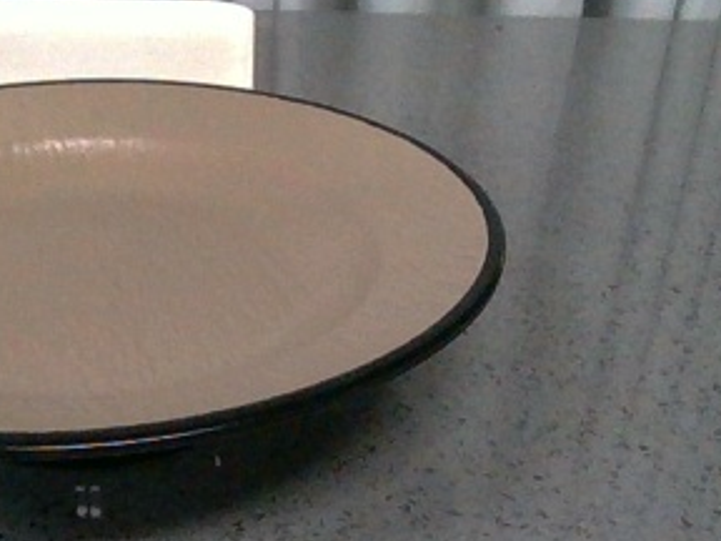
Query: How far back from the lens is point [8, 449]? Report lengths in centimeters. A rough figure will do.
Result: Roughly 17 cm from the viewpoint.
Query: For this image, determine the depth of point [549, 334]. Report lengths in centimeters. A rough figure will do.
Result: 33 cm.
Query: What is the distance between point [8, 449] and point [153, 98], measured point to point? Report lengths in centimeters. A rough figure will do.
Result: Just about 21 cm.
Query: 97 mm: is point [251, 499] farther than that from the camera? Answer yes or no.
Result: Yes
